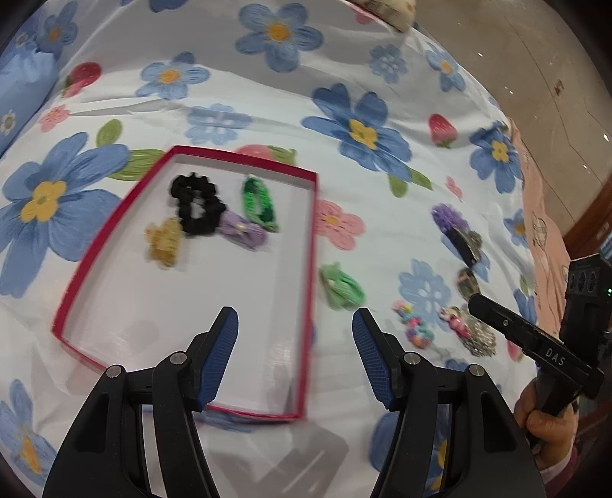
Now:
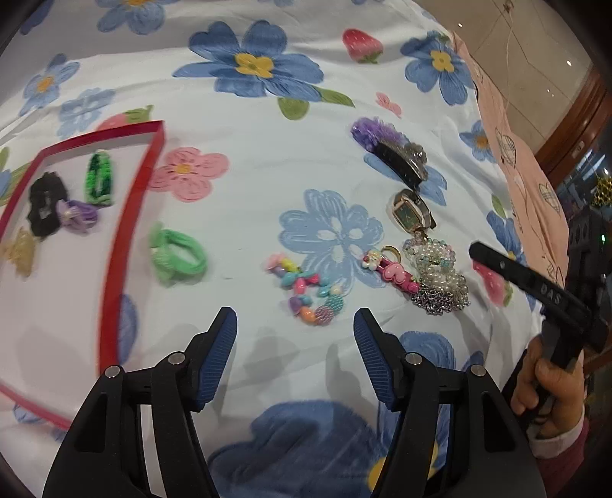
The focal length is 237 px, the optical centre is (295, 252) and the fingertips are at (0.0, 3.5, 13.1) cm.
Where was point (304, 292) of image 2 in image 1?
[414, 326]
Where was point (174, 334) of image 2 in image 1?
[343, 343]
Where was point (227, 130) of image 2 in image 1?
[358, 196]
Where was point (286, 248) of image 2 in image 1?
[402, 297]
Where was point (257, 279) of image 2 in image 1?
[389, 314]
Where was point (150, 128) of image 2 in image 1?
[307, 176]
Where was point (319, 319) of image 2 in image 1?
[422, 344]
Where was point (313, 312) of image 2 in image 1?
[419, 339]
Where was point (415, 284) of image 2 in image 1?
[468, 333]
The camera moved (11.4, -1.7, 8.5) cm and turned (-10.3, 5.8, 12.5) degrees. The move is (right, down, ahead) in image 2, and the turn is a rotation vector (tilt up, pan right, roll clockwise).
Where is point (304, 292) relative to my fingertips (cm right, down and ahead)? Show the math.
In image 1: (414, 326)
Lens distortion: too large to triangulate
Depth by eye ≈ 17.1 cm
Right of the camera = (x - centre x) · depth / focal length = (304 - 295) · 17.1 / 237 = 0.6 cm
Down from the camera = (y - centre y) · depth / focal length = (292 - 252) · 17.1 / 237 = 2.9 cm
From the fingertips = (right, down, depth) - fingertips = (0.6, 2.9, 17.1) - (0.0, 3.5, 13.1) = (0.6, -0.6, 4.0) cm
Is that point where the fingertips would close? no
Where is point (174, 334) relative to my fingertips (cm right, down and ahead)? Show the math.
In image 1: (343, 343)
Lens distortion: too large to triangulate
Depth by eye ≈ 13.4 cm
Right of the camera ≈ -7.9 cm
Down from the camera ≈ 5.4 cm
From the fingertips = (right, down, depth) - fingertips = (-7.9, 5.4, 13.4) - (0.0, 3.5, 13.1) = (-7.9, 1.9, 0.3) cm
Is that point where the fingertips would close? no
